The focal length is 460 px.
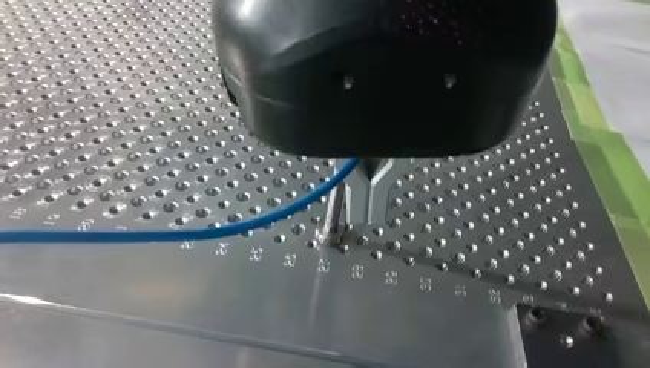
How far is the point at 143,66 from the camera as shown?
15.88 inches

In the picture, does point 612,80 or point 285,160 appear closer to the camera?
point 285,160

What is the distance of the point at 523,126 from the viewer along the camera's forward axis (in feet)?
1.345

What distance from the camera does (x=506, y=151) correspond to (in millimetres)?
378

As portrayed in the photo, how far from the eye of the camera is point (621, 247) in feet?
1.025

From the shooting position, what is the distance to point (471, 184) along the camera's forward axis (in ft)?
1.118

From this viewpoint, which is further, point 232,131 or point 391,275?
point 232,131

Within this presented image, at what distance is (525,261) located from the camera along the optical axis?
292 mm

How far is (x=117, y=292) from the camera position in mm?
241

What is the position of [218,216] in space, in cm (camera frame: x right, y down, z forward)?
(-6.9, 1.1, 28.8)

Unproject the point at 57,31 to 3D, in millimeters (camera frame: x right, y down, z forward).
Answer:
(-250, -153, 428)

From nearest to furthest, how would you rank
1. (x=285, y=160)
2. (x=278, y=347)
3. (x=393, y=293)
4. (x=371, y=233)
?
(x=278, y=347) → (x=393, y=293) → (x=371, y=233) → (x=285, y=160)

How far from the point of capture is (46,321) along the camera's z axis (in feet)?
0.738

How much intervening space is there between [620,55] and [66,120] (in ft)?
1.955

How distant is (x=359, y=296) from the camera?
0.258 metres

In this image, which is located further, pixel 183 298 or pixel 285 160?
pixel 285 160

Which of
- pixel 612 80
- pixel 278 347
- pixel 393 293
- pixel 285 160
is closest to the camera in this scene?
pixel 278 347

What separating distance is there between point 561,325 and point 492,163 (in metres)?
0.145

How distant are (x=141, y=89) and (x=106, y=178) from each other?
109 mm

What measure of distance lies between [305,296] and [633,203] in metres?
0.263

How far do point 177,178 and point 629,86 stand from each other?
47.4 centimetres

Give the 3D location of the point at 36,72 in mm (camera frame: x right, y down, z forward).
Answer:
(-237, -101, 375)

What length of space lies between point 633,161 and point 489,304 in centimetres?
22.5
